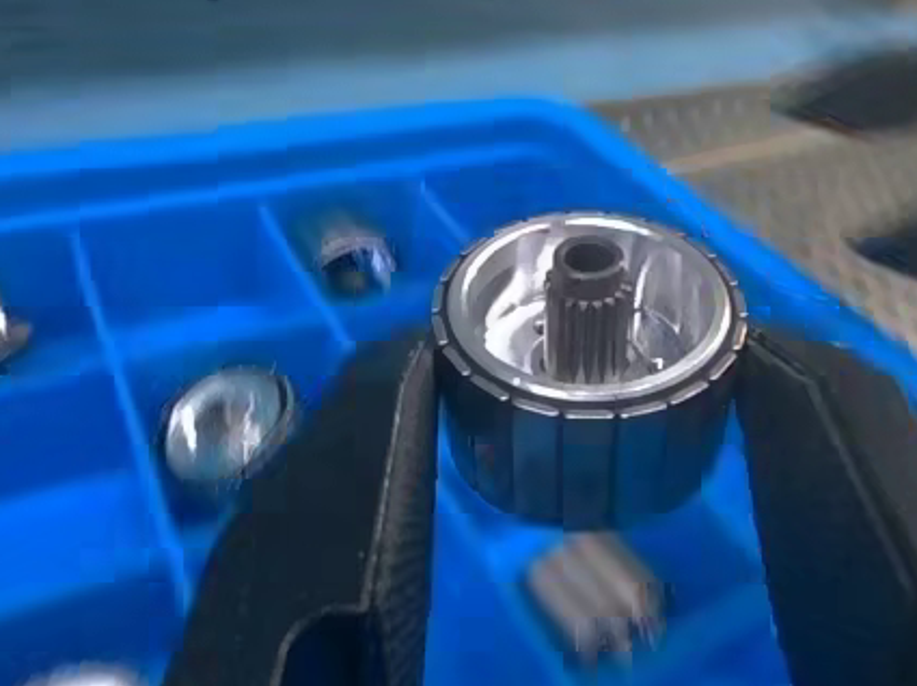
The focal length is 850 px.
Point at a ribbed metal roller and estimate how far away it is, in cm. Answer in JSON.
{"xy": [592, 326], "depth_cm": 9.7}
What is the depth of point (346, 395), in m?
0.085
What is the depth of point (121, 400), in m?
0.191
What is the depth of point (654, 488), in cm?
9.7
